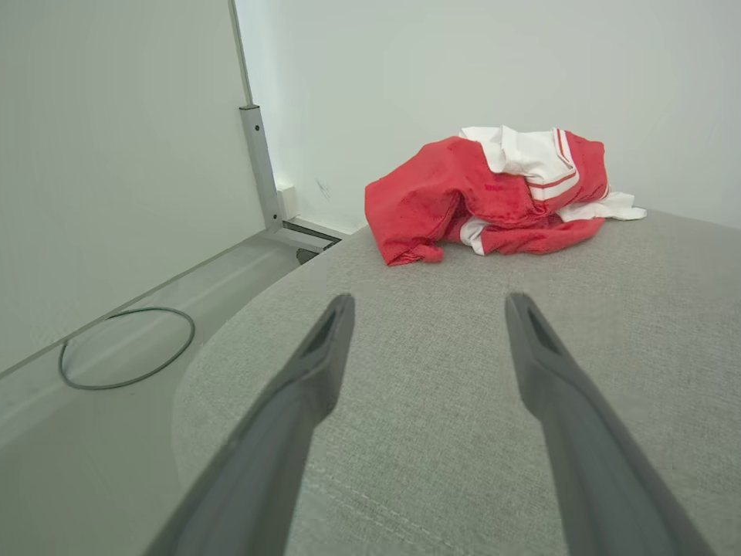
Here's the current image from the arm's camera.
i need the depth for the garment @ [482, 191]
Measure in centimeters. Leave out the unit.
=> 35.1
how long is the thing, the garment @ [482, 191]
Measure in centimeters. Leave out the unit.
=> 26.6
